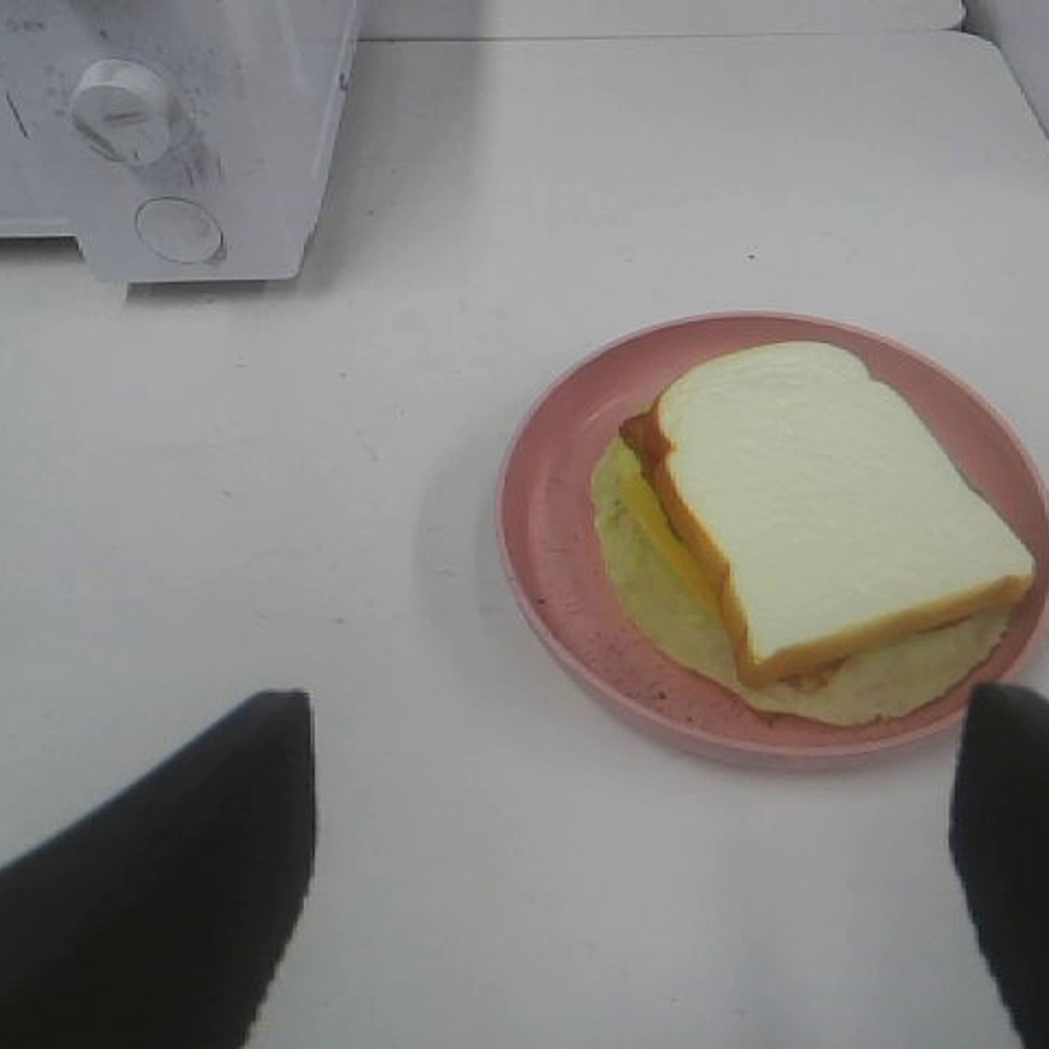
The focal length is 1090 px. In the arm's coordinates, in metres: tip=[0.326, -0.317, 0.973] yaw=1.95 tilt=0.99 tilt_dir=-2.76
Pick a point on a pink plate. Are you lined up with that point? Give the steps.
Pink plate: pixel (560, 569)
Where the gripper would land if lowered vertically: below the picture
Error right in the picture ≈ -0.021 m
Error up in the picture ≈ 0.174 m
Picture right, in the arm's axes = (cos(yaw), sin(yaw)) = (cos(1.95), sin(1.95)) = (-0.370, 0.929)
Picture up, in the arm's axes = (-sin(yaw), cos(yaw)) = (-0.929, -0.370)
Move = error right × picture right + error up × picture up = -0.021 × (-0.370, 0.929) + 0.174 × (-0.929, -0.370) = (-0.154, -0.084) m
Goal = tip + move = (0.326, -0.317) + (-0.154, -0.084) = (0.172, -0.401) m
Length of the move = √((-0.154)² + (-0.084)²) = 0.175 m
Lined up (within 0.02 m)? 0.175 ≥ 0.02, so no
